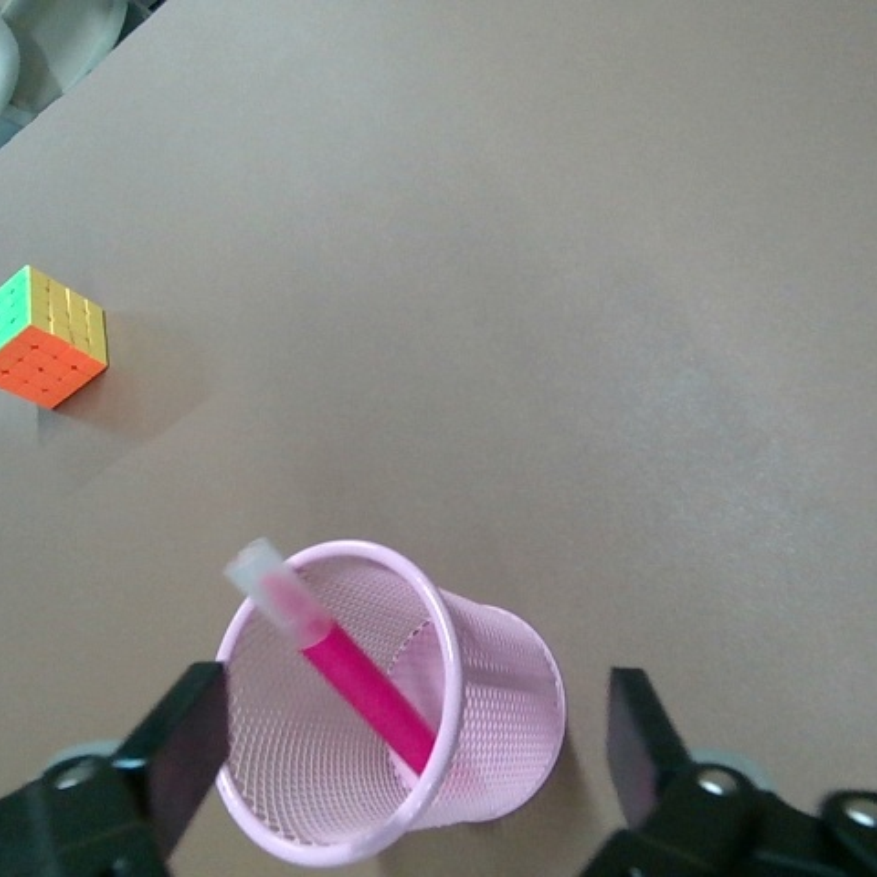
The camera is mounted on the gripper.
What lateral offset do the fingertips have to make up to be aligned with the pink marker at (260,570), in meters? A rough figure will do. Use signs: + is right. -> -0.05
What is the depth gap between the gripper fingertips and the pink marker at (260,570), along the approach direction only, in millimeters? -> 45
